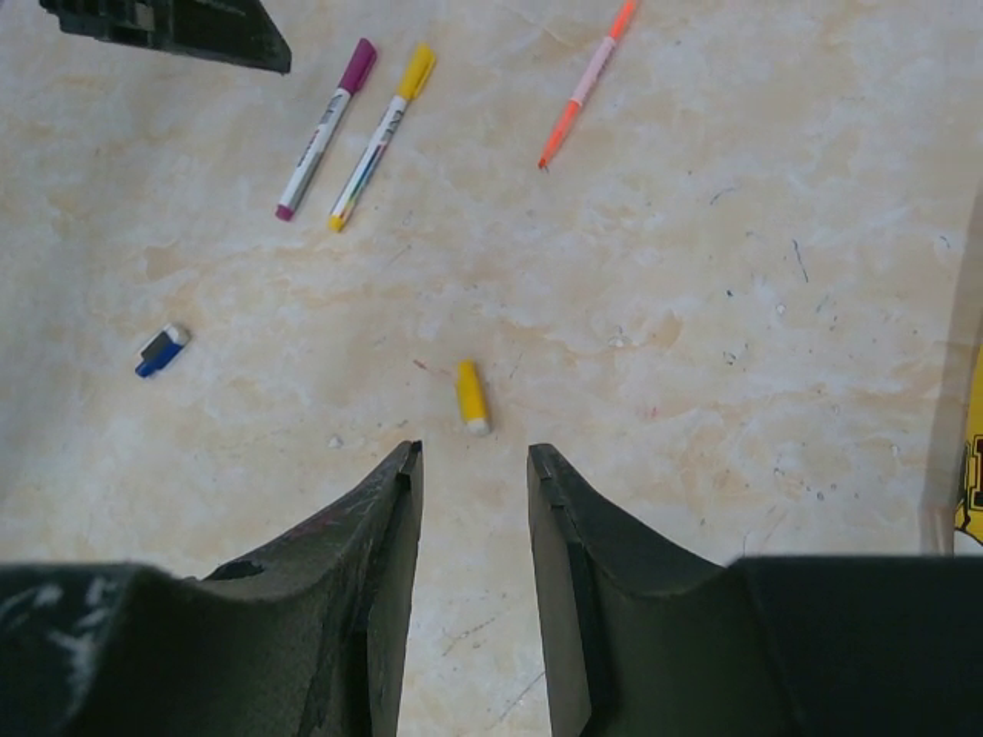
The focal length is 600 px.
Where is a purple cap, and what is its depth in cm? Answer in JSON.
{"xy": [363, 57], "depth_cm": 41.6}
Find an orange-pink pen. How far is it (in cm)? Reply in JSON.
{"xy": [602, 54], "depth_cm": 36.8}
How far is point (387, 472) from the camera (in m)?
0.123
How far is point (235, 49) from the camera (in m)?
0.296
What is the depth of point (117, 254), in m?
0.441
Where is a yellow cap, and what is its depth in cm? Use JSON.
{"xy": [421, 65], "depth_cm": 40.0}
